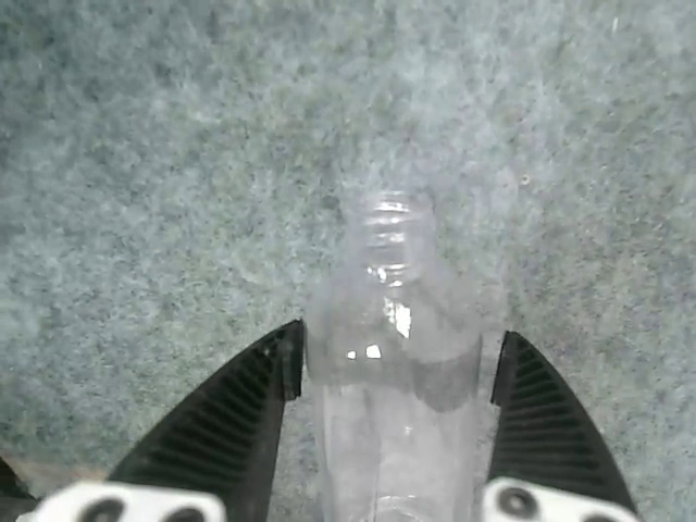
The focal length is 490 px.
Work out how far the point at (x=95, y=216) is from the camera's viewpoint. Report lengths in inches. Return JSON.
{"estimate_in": 5.2}
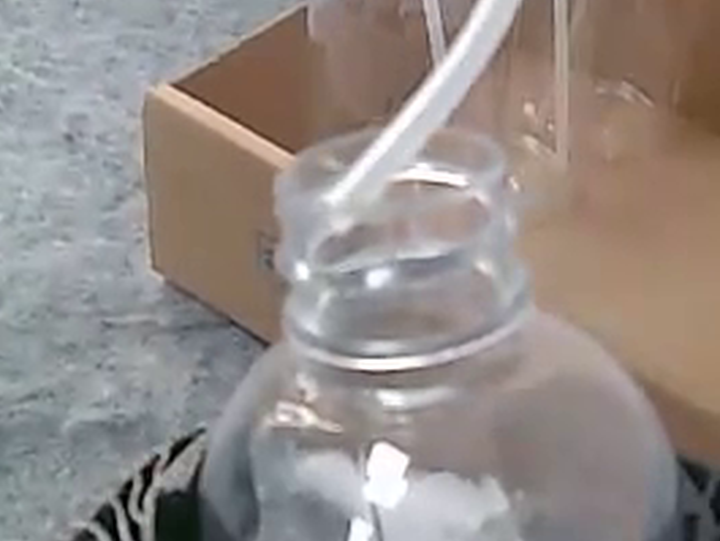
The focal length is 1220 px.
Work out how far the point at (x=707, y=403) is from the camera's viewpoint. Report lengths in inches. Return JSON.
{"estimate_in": 8.2}
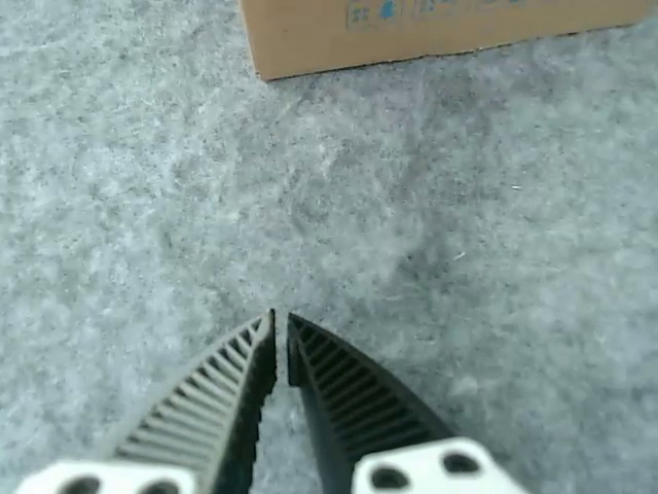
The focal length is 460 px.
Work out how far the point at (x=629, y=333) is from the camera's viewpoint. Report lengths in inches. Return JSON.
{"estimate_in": 5.5}
